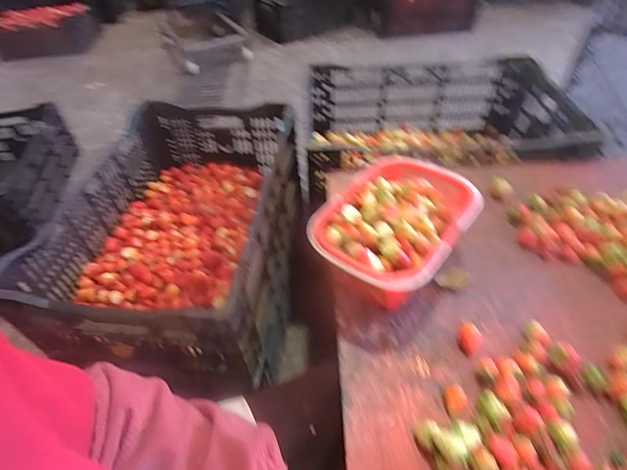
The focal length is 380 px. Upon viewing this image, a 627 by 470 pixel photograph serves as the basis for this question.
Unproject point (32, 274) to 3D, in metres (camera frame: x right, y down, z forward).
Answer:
(-0.468, 0.066, 0.612)

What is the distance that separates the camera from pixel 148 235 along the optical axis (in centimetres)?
75.4

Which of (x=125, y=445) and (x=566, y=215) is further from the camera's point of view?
(x=566, y=215)

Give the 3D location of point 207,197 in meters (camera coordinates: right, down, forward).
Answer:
(-0.249, -0.087, 0.875)

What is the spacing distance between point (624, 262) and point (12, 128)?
5.950ft

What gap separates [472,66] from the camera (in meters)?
0.961

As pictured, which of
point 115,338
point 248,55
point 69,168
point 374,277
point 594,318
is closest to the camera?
point 374,277

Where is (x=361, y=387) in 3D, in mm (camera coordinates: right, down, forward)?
(58, 187, 466)

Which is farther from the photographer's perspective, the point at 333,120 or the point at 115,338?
the point at 333,120

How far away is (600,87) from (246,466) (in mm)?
1167

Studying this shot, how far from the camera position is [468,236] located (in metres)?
0.612

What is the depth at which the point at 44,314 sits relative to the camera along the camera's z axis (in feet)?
1.751

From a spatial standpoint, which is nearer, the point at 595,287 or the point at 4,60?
the point at 595,287

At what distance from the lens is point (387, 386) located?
467 millimetres

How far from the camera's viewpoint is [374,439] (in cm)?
42.8

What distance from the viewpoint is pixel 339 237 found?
1.680 feet

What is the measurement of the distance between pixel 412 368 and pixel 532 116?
0.784 m

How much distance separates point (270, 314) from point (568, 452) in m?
0.477

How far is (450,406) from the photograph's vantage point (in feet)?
1.443

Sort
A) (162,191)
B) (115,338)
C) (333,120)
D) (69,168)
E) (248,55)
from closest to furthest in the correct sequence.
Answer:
1. (115,338)
2. (162,191)
3. (333,120)
4. (69,168)
5. (248,55)

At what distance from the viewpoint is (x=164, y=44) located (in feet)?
6.684

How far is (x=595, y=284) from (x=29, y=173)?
1463 mm

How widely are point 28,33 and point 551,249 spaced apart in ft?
8.853
